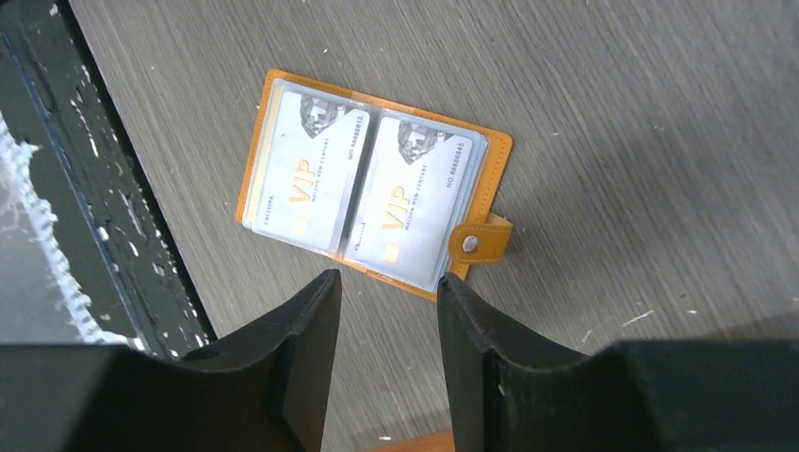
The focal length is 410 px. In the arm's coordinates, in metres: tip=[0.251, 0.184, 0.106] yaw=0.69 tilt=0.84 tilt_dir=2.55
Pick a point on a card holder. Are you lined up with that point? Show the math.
Card holder: at (386, 169)
Where the gripper would land if lowered vertically: (434, 251)
Gap right in the picture ~ -0.028 m
Gap up in the picture ~ 0.046 m
Picture right, in the arm's axes = (cos(yaw), sin(yaw)) = (cos(0.69), sin(0.69)) = (0.771, 0.637)
Picture up, in the arm's axes = (-sin(yaw), cos(yaw)) = (-0.637, 0.771)
Move = gap right * picture right + gap up * picture up = -0.028 * (0.771, 0.637) + 0.046 * (-0.637, 0.771) = (-0.051, 0.018) m
Goal = tip + move = (0.251, 0.184) + (-0.051, 0.018) = (0.200, 0.202) m
Length of the move = sqrt((-0.051)**2 + 0.018**2) = 0.054 m
Lined up (within 0.02 m)? 0.054 >= 0.02, so no
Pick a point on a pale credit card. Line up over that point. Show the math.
Pale credit card: at (315, 150)
Where the gripper would land if lowered vertically: (434, 251)
Gap right in the picture ~ -0.070 m
Gap up in the picture ~ 0.059 m
Picture right, in the arm's axes = (cos(yaw), sin(yaw)) = (cos(0.69), sin(0.69)) = (0.771, 0.637)
Picture up, in the arm's axes = (-sin(yaw), cos(yaw)) = (-0.637, 0.771)
Move = gap right * picture right + gap up * picture up = -0.070 * (0.771, 0.637) + 0.059 * (-0.637, 0.771) = (-0.092, 0.001) m
Goal = tip + move = (0.251, 0.184) + (-0.092, 0.001) = (0.159, 0.185) m
Length of the move = sqrt((-0.092)**2 + 0.001**2) = 0.092 m
Lined up already (within 0.02 m)? 0.092 >= 0.02, so no
